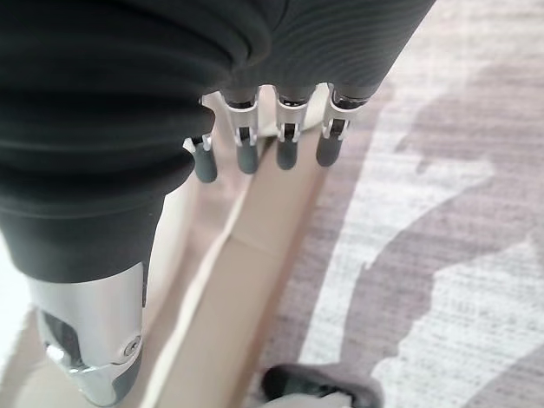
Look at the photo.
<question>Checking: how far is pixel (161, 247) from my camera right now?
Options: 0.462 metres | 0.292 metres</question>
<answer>0.292 metres</answer>
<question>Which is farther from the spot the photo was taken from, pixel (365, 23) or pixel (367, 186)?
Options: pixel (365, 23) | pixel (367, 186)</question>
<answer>pixel (367, 186)</answer>
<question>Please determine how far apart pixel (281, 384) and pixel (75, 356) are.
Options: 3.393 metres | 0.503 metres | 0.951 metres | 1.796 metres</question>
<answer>0.503 metres</answer>
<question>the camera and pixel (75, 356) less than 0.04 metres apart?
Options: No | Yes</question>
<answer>No</answer>
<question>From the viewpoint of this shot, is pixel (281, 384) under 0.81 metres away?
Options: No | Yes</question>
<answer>Yes</answer>
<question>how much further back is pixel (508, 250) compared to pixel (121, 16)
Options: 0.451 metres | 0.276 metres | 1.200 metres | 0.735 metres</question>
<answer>0.451 metres</answer>
